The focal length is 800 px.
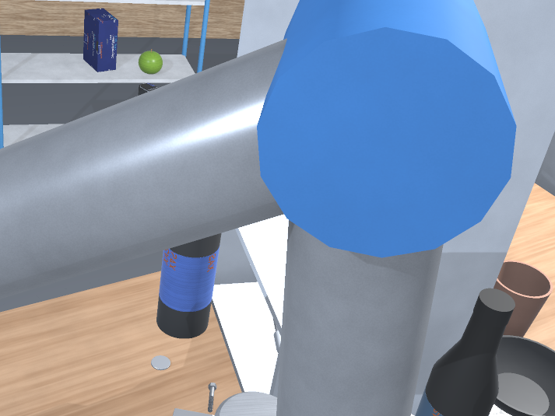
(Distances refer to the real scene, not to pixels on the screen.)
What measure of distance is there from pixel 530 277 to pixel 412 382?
0.602 m

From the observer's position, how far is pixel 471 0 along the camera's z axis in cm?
36.5

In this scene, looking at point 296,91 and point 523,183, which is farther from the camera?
point 523,183

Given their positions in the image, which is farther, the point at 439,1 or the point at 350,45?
the point at 439,1

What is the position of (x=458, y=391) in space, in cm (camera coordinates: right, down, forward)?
(15.5, 15.8, 68.9)

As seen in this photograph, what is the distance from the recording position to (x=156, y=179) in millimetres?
357

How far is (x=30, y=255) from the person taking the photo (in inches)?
15.40

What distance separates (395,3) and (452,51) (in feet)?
0.121

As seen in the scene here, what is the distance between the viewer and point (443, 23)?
0.300 metres

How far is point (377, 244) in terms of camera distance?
0.335m

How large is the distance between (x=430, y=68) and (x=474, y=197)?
58mm

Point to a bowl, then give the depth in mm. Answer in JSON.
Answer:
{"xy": [535, 381], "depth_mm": 928}

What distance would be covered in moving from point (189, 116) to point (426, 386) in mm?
459

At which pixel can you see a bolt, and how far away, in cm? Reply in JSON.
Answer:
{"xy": [211, 398], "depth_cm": 82.4}

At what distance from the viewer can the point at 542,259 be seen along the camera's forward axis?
1.157m

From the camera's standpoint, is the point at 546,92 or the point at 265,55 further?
the point at 546,92

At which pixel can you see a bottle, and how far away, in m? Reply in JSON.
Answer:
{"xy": [468, 373], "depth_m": 0.684}

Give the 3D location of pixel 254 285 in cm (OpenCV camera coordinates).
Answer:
(-2.9, 9.6, 98.7)

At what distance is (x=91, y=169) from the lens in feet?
1.208

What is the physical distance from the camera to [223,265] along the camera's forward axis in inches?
37.92
